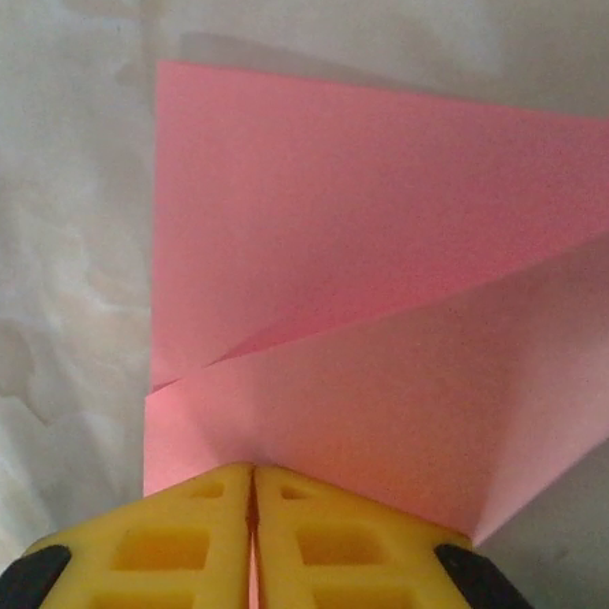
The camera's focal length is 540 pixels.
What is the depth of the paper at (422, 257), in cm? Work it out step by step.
Physical span ≈ 5.3 cm
Edge pixels: (417, 512), (426, 96)
Span in pixels = √((426 − 417)² + (512 − 96)²) = 416 px
Distance = focal length × physical span ÷ span in pixels = 540 × 5.3 ÷ 416 = 6.9 cm
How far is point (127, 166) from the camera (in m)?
0.098
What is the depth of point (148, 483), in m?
0.116
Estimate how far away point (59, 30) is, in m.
0.102
